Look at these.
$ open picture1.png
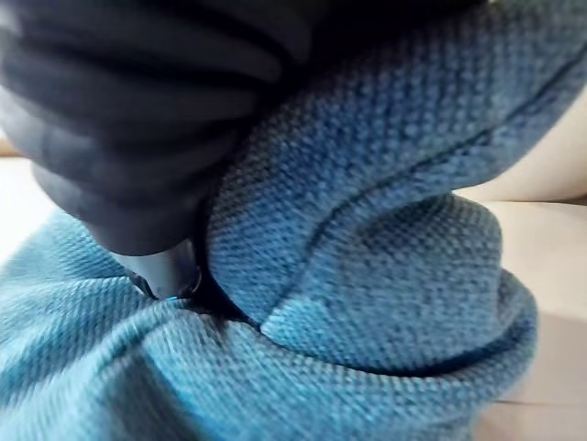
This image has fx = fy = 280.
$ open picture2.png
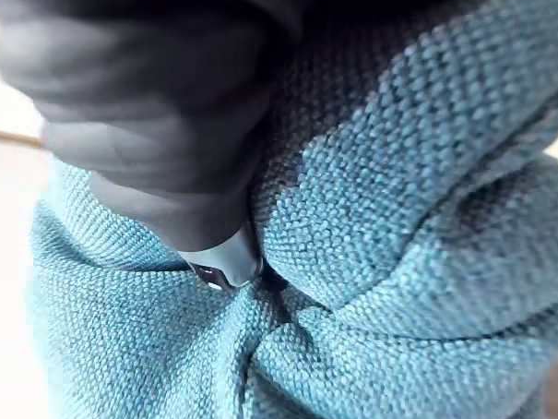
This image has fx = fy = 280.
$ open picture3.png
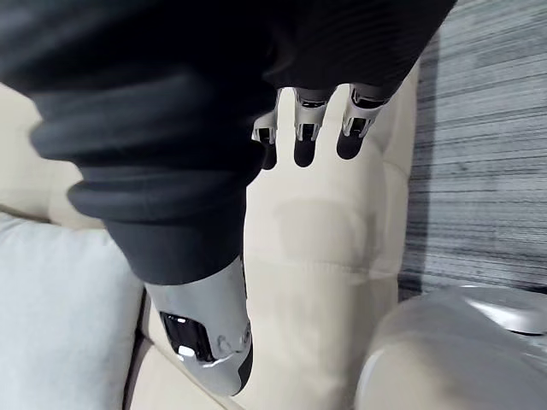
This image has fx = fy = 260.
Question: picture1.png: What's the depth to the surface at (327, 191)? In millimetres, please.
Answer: 69 mm, roughly.

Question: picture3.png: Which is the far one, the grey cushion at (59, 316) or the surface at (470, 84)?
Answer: The surface at (470, 84) is more distant.

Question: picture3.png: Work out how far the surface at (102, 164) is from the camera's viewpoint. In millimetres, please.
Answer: I'd say 54 mm.

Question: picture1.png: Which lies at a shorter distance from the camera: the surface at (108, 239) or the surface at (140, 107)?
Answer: The surface at (140, 107) is nearer.

